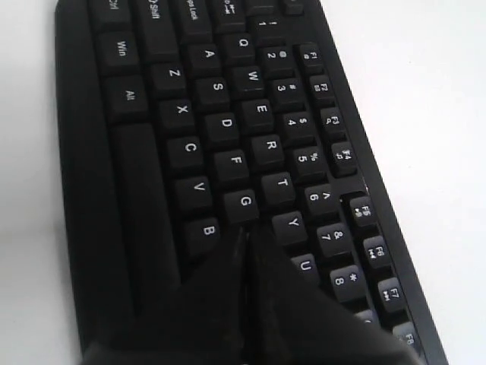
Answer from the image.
left or right of the jaws: the keyboard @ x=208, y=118
Reply in plain English.
=> Horizontally, the keyboard is offset from the gripper to the left.
What's the approach distance from the fingertips to the keyboard? Reply in plain English.
=> The along-axis distance from the fingertips to the keyboard works out to 2.7 inches.
